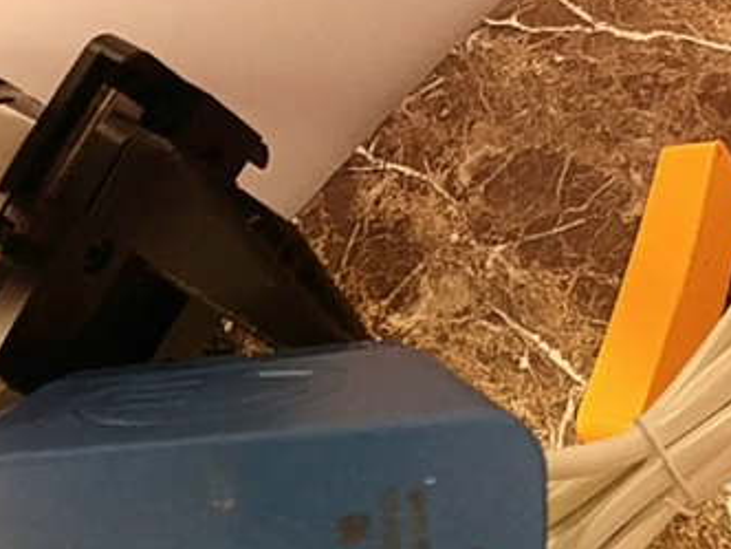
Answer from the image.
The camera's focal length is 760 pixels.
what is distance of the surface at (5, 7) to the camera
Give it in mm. 534
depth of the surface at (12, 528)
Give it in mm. 57
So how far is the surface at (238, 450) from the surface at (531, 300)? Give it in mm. 386
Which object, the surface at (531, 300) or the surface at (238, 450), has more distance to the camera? surface at (531, 300)
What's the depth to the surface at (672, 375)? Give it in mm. 305
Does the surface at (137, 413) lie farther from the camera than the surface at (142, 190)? no
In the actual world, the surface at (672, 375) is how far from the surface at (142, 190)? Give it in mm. 250
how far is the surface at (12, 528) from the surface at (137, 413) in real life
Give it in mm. 18
